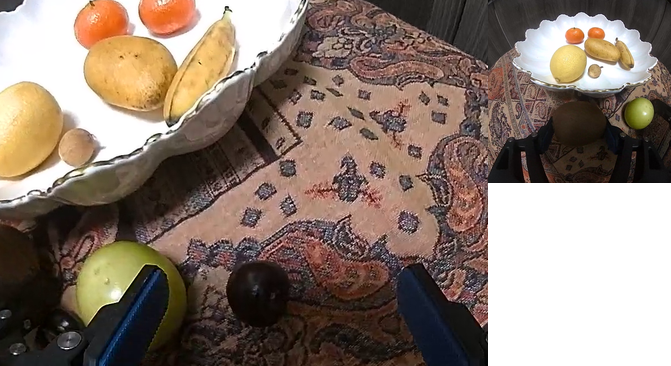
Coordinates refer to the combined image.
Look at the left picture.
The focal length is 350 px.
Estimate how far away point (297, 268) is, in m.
0.16
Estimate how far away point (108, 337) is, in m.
0.07
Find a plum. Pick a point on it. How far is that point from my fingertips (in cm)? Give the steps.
Where the fingertips would meet: pixel (284, 269), depth ≈ 12.9 cm
Plum: pixel (258, 293), depth ≈ 13.0 cm
Forward = object depth - fingertip depth = 13.0 - 12.9 = 0.1 cm
Right of the fingertips ≈ -1.0 cm
Down from the fingertips ≈ 1.0 cm
Distance = √(forward² + right² + down²) = √(0.1² + (-1.0)² + 1.0²) = 1.4 cm
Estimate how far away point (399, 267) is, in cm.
15.2
